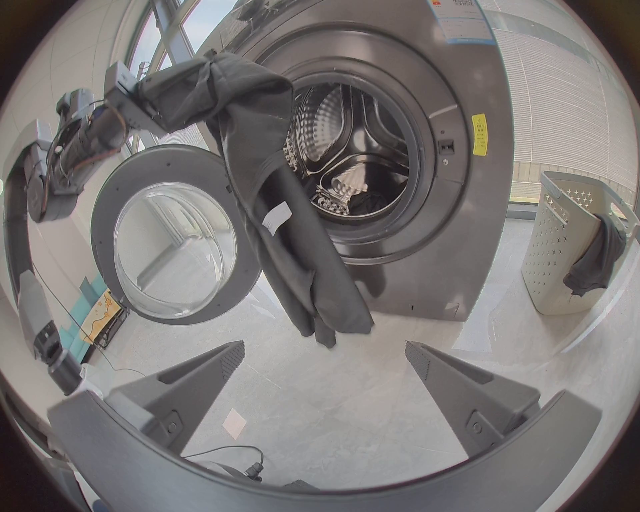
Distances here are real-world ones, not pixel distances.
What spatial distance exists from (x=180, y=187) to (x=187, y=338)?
2.954 feet

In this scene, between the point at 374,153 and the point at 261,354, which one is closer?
the point at 374,153

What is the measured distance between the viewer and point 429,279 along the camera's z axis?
0.349 meters

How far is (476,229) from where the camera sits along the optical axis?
0.743 ft

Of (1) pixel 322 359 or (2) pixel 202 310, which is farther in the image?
(1) pixel 322 359

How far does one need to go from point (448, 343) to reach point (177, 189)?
76.5cm

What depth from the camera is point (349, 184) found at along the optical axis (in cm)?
60.0

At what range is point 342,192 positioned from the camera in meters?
0.631

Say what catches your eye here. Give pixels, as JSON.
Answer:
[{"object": "garment", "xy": [300, 280]}, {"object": "small white label", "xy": [275, 218]}]

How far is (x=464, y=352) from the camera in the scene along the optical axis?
0.343m

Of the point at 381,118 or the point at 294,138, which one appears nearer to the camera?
the point at 381,118

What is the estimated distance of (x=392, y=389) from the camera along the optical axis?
14.12 inches

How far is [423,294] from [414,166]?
305 mm

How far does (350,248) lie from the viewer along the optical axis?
1.339ft

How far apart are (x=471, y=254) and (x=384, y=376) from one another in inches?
14.55

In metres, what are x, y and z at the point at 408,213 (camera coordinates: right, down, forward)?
(0.153, -0.074, 0.282)

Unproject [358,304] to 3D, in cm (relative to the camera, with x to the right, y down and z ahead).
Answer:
(5.9, 7.8, 26.7)

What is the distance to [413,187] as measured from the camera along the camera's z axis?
244 mm
